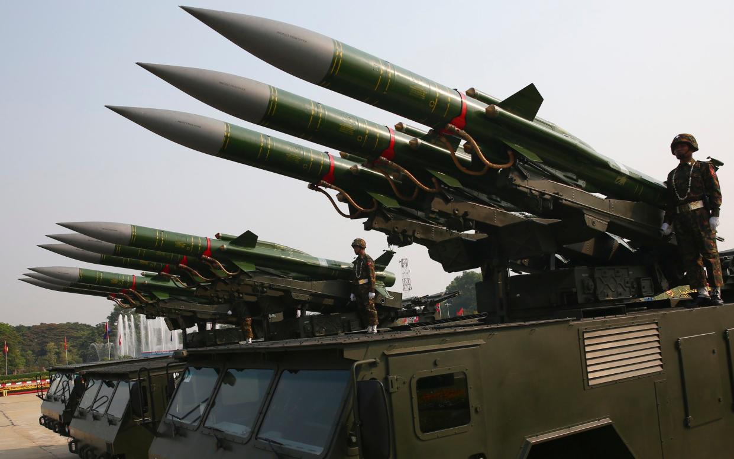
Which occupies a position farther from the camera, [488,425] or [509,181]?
[509,181]

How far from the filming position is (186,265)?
46.8 ft

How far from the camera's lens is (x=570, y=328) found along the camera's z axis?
12.1 feet

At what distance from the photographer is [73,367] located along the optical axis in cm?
996

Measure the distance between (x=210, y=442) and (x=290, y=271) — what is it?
1012 centimetres

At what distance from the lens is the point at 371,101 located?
22.2 ft

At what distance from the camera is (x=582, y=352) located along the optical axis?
3.69 m

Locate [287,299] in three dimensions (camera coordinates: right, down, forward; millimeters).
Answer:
(-1643, 1441, 13320)

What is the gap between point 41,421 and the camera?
419 inches

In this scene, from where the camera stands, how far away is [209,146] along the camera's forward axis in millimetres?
8289

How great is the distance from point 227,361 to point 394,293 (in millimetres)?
9750

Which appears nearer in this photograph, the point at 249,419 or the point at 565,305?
the point at 249,419

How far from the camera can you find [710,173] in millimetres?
5359

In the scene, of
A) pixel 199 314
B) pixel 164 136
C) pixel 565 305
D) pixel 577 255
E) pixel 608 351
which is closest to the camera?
pixel 608 351

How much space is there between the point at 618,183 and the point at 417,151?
2.32 m

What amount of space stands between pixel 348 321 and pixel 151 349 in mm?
25308

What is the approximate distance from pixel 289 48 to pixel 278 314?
10249 mm

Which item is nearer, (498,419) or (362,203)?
(498,419)

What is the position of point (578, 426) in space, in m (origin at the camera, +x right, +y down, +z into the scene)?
(1.15, 1.08, 3.50)

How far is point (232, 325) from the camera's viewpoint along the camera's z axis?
683 inches

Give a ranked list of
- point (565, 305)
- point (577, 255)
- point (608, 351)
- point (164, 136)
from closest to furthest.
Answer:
1. point (608, 351)
2. point (565, 305)
3. point (577, 255)
4. point (164, 136)

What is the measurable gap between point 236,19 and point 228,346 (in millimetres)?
3464

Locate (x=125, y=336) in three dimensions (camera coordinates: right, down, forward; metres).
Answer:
(-15.00, 6.62, 39.84)
